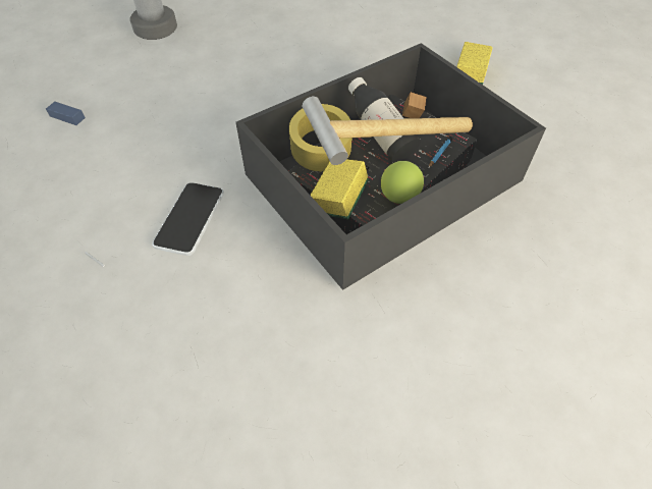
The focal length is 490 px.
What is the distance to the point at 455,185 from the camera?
73.8 centimetres

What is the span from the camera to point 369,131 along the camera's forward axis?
2.400ft

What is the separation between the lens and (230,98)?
103.1cm

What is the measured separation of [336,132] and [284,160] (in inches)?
9.07

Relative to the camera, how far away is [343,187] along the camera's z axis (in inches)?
28.94

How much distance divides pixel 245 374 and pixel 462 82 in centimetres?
62.4

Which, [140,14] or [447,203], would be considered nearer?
[447,203]

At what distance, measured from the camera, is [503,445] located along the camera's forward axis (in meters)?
0.615

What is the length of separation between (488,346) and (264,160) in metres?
0.433

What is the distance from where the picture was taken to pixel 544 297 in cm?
74.2

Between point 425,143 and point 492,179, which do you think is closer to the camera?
point 492,179

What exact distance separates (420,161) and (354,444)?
464mm

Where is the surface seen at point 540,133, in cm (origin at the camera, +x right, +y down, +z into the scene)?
(34.4, -17.7, 79.3)

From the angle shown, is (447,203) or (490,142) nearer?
(447,203)

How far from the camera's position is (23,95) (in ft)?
3.410

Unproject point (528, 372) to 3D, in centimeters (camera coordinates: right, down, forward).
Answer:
(27.5, 17.4, 67.2)

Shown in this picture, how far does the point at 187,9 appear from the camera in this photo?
124.7 cm
